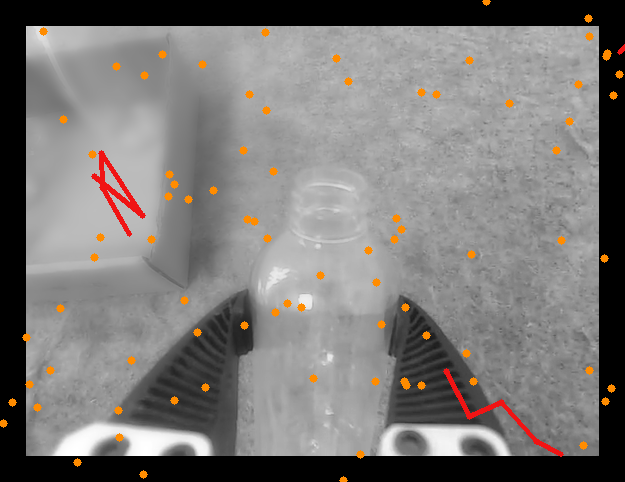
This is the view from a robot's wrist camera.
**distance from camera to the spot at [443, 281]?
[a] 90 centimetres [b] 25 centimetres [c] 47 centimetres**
b

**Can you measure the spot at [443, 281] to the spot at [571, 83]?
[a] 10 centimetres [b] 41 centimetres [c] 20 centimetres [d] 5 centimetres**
c

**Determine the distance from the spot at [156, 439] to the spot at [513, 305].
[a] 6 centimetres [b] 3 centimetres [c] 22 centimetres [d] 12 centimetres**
c

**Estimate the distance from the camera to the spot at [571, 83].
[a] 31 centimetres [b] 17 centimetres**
a

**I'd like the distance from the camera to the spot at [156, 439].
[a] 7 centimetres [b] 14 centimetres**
a

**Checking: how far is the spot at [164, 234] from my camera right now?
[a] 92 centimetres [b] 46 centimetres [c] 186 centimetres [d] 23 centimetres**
d

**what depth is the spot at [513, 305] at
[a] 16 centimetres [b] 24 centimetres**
b

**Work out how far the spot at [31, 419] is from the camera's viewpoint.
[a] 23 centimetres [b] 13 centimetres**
a

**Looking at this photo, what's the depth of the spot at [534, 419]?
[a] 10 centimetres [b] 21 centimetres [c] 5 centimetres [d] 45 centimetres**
b

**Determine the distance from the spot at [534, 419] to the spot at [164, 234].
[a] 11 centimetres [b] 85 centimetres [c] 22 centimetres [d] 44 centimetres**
c

